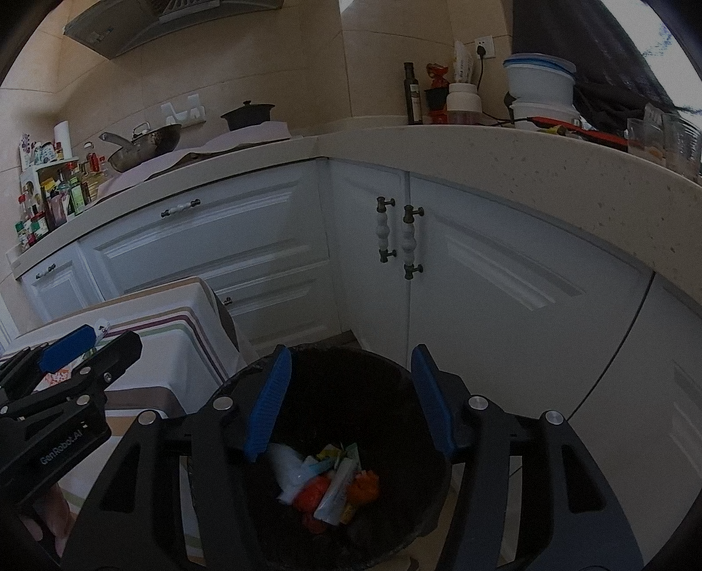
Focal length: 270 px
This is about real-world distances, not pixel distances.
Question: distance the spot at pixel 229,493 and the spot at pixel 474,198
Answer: 30.4 cm

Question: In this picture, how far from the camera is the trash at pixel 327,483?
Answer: 30.7 cm

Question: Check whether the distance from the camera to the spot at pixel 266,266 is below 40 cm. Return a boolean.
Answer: false

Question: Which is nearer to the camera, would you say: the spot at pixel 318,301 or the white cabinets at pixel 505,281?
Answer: the white cabinets at pixel 505,281

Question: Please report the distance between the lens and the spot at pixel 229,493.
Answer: 4.2 cm

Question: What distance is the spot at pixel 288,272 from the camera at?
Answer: 81.8 cm

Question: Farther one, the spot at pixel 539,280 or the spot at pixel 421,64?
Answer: the spot at pixel 421,64

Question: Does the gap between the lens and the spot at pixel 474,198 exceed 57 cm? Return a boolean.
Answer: false

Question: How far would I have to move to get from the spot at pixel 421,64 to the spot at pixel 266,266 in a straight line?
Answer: 84.9 cm

